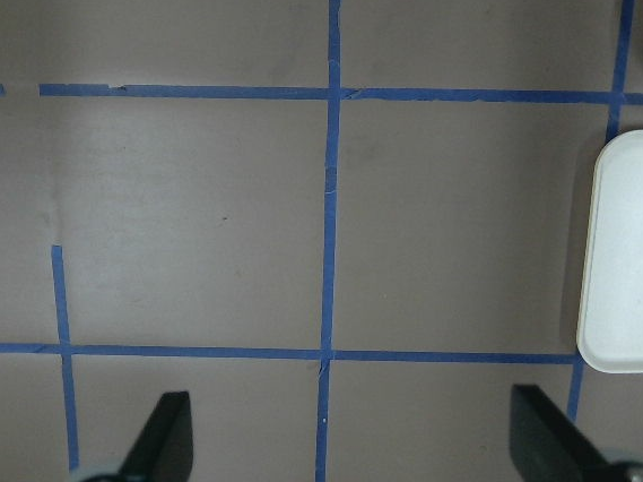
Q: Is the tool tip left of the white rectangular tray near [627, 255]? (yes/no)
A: yes
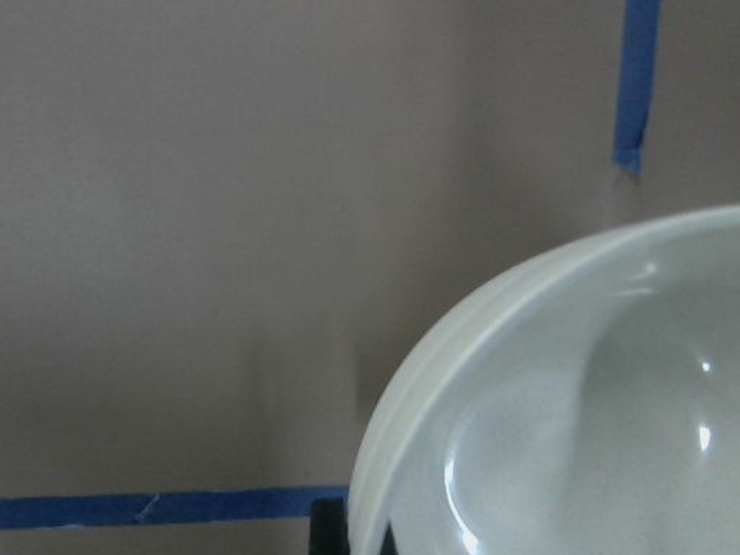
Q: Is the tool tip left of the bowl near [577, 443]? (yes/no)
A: yes
